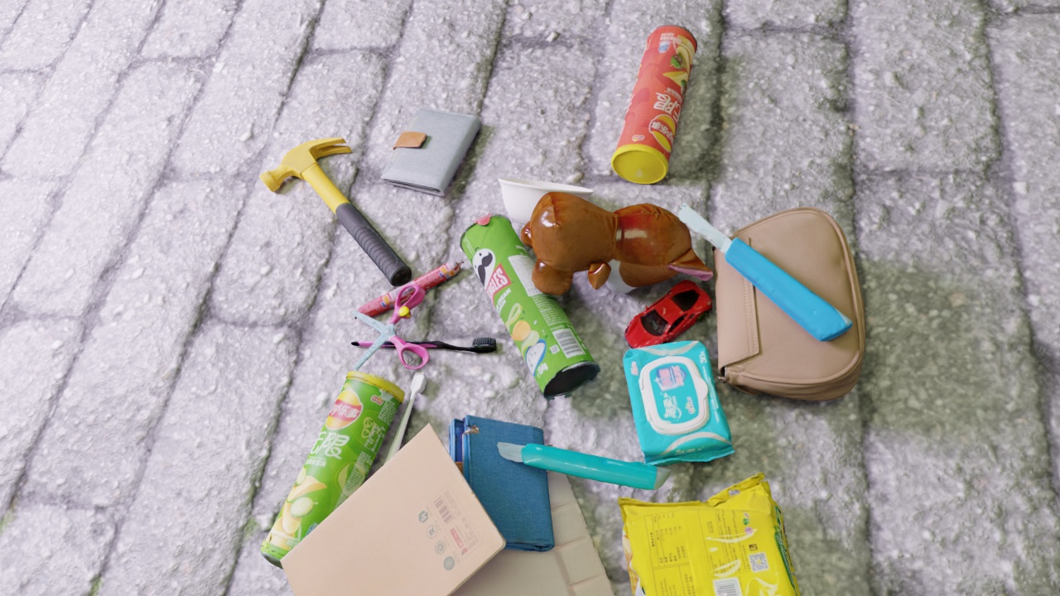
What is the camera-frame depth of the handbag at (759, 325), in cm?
80.5
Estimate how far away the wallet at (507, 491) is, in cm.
76.3
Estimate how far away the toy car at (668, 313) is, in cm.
86.2
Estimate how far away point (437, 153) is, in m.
1.038
